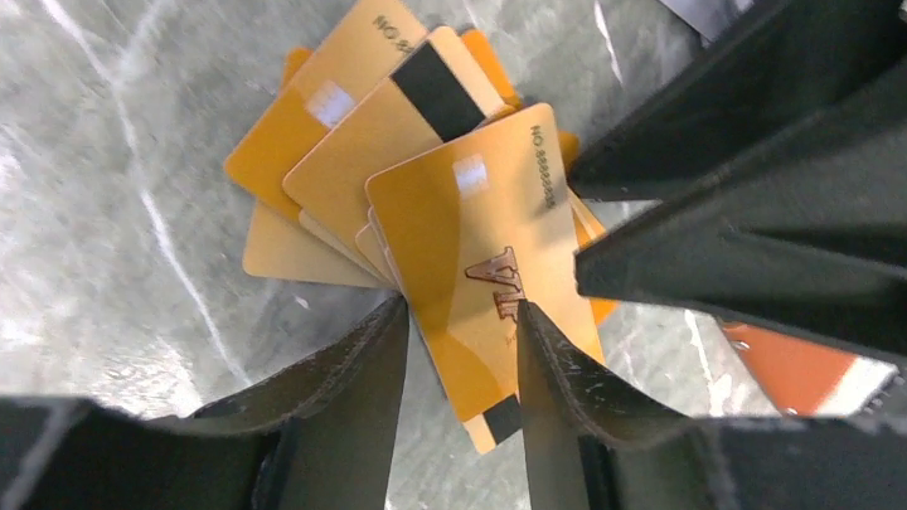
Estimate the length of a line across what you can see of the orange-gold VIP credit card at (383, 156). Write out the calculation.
Physical size: about 5.4 cm
Edge pixels: (324, 226), (470, 54)
Size in the image = sqrt((470 - 324)^2 + (226 - 54)^2) = 226 px
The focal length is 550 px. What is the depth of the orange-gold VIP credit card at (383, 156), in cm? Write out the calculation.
Distance from the camera = focal length * physical size / size in the image = 550 * 5.4 / 226 = 13.1 cm
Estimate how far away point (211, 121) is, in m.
0.115
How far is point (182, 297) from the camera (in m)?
0.124
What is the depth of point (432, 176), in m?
0.134
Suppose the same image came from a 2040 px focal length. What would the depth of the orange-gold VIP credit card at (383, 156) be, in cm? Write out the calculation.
Distance from the camera = focal length * physical size / size in the image = 2040 * 5.4 / 226 = 48.7 cm
